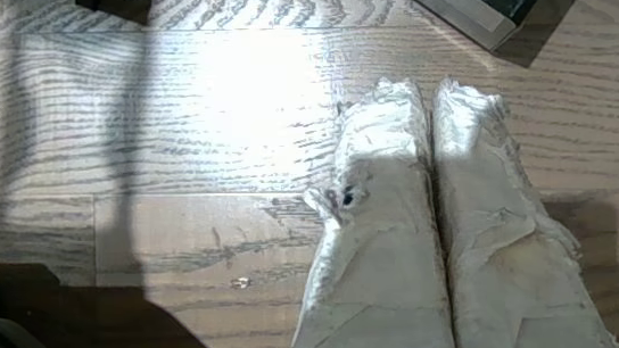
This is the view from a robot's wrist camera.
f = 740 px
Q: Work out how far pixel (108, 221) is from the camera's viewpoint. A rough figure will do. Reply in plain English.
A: From the viewpoint of this photo, pixel (108, 221) is 61 cm away.
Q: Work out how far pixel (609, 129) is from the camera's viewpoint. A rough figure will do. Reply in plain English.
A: From the viewpoint of this photo, pixel (609, 129) is 55 cm away.
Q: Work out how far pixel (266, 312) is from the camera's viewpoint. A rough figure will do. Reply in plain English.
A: From the viewpoint of this photo, pixel (266, 312) is 60 cm away.
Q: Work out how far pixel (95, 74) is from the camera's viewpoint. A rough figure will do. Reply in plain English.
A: From the viewpoint of this photo, pixel (95, 74) is 60 cm away.
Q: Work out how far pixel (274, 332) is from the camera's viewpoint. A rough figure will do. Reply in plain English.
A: From the viewpoint of this photo, pixel (274, 332) is 60 cm away.
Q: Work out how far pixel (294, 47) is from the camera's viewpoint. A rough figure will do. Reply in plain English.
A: From the viewpoint of this photo, pixel (294, 47) is 58 cm away.
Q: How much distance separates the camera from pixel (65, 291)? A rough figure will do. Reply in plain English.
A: The estimated depth of pixel (65, 291) from the camera is 61 cm.
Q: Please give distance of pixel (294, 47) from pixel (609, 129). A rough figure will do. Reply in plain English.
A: Between pixel (294, 47) and pixel (609, 129), the distance is 25 cm.
